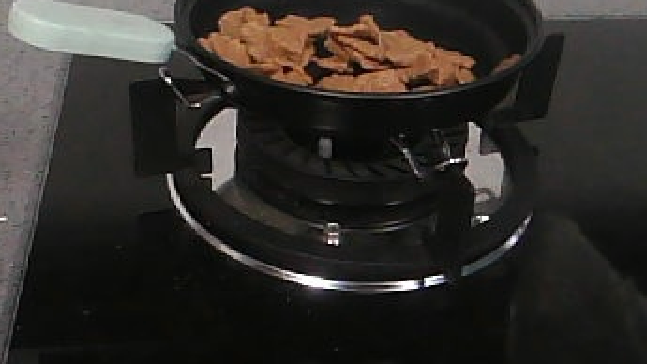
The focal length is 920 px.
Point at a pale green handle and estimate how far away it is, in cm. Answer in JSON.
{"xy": [57, 27], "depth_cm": 32.8}
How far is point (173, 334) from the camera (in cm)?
36.0
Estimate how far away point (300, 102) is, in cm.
35.6
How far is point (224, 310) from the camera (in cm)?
37.1
